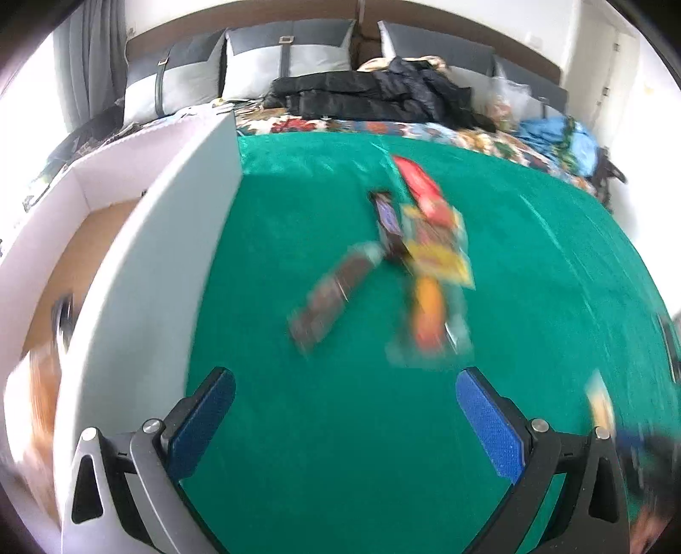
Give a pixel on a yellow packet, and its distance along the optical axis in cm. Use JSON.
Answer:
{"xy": [438, 252], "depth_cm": 23.9}

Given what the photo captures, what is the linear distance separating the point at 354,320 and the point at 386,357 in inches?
1.47

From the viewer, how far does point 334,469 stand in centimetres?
13.5

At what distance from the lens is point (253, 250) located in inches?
9.16

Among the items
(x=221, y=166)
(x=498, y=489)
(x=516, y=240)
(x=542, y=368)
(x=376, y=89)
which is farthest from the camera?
(x=376, y=89)

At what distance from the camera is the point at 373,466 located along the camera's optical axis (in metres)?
0.137

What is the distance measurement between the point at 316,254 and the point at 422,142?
1.158ft

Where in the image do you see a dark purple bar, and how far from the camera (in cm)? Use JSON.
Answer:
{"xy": [387, 217], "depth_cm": 24.6}

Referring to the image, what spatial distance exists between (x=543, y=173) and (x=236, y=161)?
2.135ft

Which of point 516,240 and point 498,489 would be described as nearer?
point 498,489

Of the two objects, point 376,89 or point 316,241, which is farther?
point 376,89

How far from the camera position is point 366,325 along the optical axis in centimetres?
19.6

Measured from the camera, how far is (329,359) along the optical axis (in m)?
0.178

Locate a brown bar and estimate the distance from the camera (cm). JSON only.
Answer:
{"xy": [331, 294], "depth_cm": 19.3}

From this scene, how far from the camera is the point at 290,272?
8.65 inches

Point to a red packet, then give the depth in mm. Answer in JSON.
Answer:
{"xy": [421, 188], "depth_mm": 280}

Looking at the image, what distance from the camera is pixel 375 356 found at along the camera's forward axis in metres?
0.181

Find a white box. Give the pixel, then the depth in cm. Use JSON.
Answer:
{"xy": [161, 256], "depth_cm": 13.2}

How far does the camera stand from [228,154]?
24.0cm

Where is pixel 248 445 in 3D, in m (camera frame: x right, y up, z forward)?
(-0.061, -0.097, 0.138)

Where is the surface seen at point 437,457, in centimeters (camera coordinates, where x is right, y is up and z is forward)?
(6.1, -10.8, 14.0)

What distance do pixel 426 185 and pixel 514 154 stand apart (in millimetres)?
741

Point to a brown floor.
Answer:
[80,256]
